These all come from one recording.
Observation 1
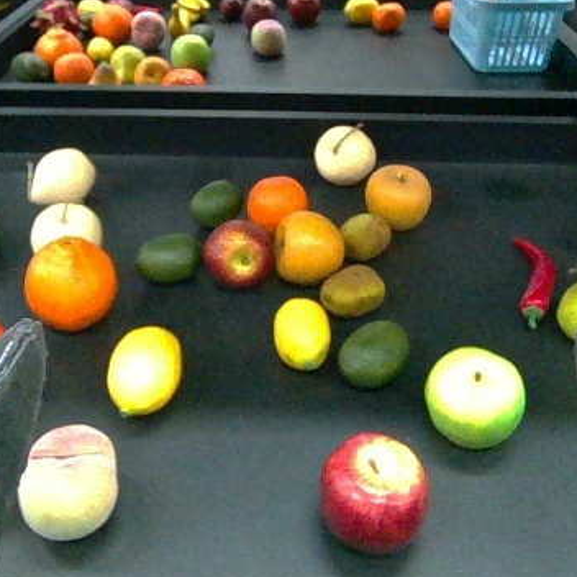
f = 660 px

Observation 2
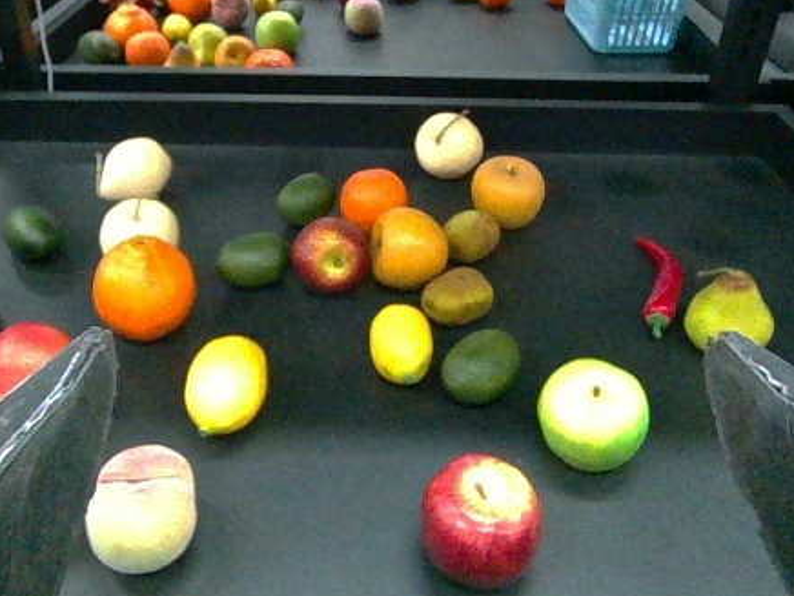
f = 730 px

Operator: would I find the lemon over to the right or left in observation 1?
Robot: left
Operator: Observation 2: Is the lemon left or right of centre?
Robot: left
